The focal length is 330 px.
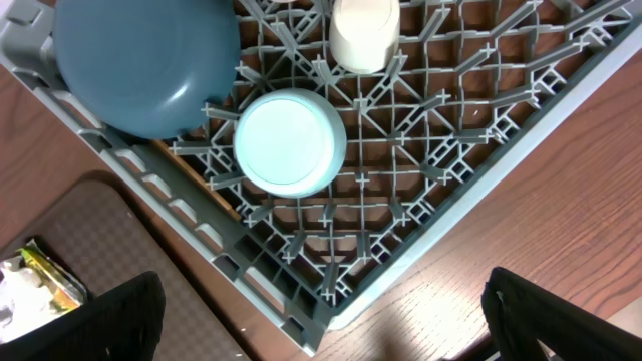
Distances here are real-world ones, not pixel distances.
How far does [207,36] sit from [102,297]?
29.4 centimetres

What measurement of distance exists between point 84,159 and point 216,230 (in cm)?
23.6

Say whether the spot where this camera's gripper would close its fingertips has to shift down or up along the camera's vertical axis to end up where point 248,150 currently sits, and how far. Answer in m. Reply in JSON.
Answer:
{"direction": "up", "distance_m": 0.062}

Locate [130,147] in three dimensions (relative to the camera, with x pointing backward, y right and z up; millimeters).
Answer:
(-365, -211, 35)

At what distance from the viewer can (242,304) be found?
0.440m

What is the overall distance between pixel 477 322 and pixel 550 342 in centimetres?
39.5

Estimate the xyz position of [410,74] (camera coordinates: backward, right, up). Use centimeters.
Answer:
(-36.9, 10.5, 11.9)

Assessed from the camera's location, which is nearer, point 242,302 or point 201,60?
point 201,60

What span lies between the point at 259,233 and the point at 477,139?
281mm

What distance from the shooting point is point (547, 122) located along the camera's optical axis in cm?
34.8

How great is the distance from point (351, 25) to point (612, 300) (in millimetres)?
436

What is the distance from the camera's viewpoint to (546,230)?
38.4 centimetres

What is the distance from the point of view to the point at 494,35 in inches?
13.81

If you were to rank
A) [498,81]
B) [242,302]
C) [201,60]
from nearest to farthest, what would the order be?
[201,60] < [498,81] < [242,302]

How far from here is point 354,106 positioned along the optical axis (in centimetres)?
37.3

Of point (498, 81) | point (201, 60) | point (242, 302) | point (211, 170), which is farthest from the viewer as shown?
point (242, 302)

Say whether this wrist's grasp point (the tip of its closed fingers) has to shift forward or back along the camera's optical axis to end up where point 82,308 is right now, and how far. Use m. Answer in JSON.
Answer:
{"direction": "back", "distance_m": 0.025}

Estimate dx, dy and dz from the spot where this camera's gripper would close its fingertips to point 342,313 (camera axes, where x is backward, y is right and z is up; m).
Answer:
(-0.299, 0.030, -0.128)

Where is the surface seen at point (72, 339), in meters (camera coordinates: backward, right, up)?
(-0.062, -0.047, -0.031)

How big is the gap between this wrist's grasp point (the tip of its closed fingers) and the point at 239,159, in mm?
243

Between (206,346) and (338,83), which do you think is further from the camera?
(206,346)

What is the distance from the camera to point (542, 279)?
391 mm

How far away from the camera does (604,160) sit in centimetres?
36.9

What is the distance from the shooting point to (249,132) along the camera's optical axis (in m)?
0.313

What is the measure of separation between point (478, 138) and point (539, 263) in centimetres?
17.5

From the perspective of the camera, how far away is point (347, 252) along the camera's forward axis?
406 mm
